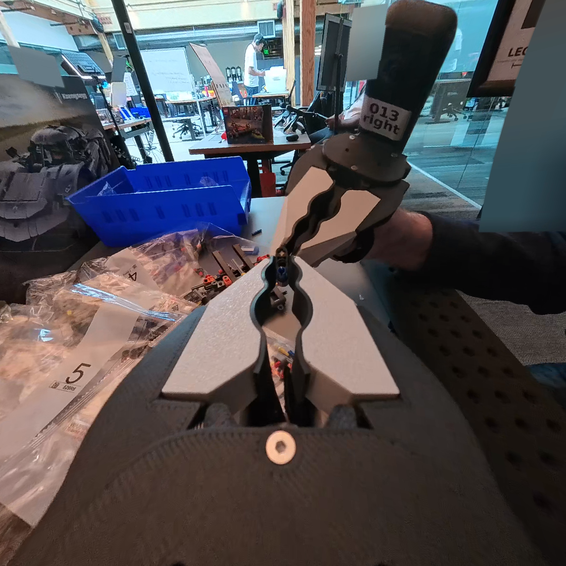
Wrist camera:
Query: what is distance of pixel (503, 460) to the camera
Answer in centimeters. A rough figure will do.
Result: approximately 16 centimetres
Query: Based on this photo, what's the distance between the black perforated mat at (459, 352) and pixel (392, 151) in centimeters? A rough figure will do.
Result: approximately 19 centimetres
Query: Tell me the distance from the viewpoint to pixel (107, 336). Answer in centimeters. A rough figure will do.
Result: approximately 25 centimetres
